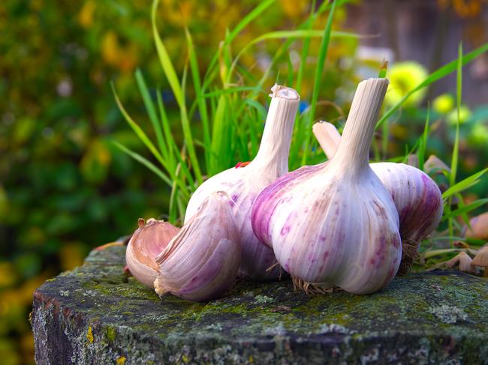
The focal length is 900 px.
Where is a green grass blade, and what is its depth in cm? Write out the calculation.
Position in the image: (456, 139)
Endpoints: (452, 243), (461, 43)
Size in pixels = √((461 - 452)² + (243 - 43)²) = 200 px
True size ≈ 9.4 cm
Depth = focal length · true size / size in pixels = 900 · 9.4 / 200 = 42.3 cm
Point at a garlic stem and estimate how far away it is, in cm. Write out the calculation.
Position in the image: (360, 126)
Endpoints: (346, 172), (375, 79)
Size in pixels = √((375 - 346)² + (172 - 79)²) = 97 px
True size ≈ 3.6 cm
Depth = focal length · true size / size in pixels = 900 · 3.6 / 97 = 33.4 cm
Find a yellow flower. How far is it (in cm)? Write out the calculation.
Position in the image: (405, 82)
Endpoints: (393, 104), (414, 61)
Size in pixels = √((414 - 393)² + (104 - 61)²) = 48 px
True size ≈ 5.4 cm
Depth = focal length · true size / size in pixels = 900 · 5.4 / 48 = 101.2 cm
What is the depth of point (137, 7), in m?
0.717
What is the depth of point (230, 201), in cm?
34.7
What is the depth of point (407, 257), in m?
0.365
